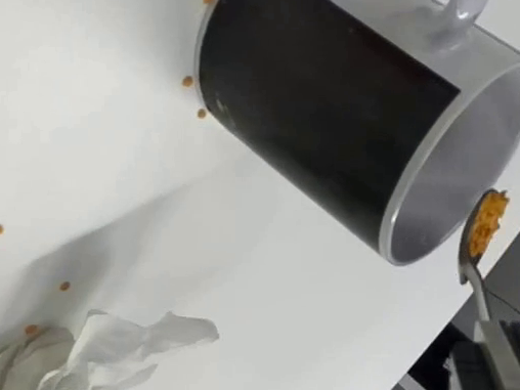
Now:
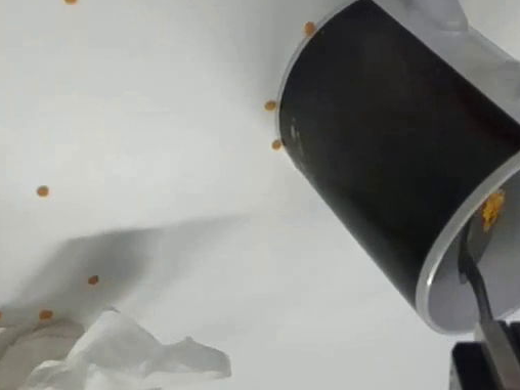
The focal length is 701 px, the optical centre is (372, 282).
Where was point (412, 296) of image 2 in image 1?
[373, 242]
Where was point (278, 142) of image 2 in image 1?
[204, 111]
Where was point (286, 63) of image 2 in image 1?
[194, 38]
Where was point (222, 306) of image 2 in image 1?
[187, 266]
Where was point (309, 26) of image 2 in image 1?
out of view
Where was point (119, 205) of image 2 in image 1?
[71, 216]
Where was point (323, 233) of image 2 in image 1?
[264, 174]
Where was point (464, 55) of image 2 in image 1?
[372, 6]
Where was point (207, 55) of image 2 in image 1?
[118, 57]
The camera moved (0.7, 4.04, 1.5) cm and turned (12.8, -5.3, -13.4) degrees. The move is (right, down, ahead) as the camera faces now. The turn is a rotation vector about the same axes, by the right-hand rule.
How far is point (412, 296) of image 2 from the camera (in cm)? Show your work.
Same point in image 1: (373, 242)
Lens distortion: small
Corrected for the turn = (373, 242) rotated by (-12.8, 5.3, 13.4) degrees = (429, 408)
Shift in y = 408 - 296 = 112 px
Pixels from centre = 408 - 282 = 126 px
Depth = (focal length * move down - pixels from centre * move ahead) / shift = (701 * 4.04 - 126 * 1.5) / 112 = (2832.04 - 189) / 112 = 2643.04 / 112 = 23.6 cm
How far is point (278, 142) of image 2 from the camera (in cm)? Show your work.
Same point in image 1: (204, 111)
Lens distortion: small
Corrected for the turn = (204, 111) rotated by (-12.8, 5.3, 13.4) degrees = (299, 246)
Shift in y = 246 - 142 = 104 px
Pixels from centre = 246 - 282 = -36 px
Depth = (focal length * move down - pixels from centre * move ahead) / shift = (701 * 4.04 - (-36) * 1.5) / 104 = (2832.04 - (-54)) / 104 = 2886.04 / 104 = 27.8 cm
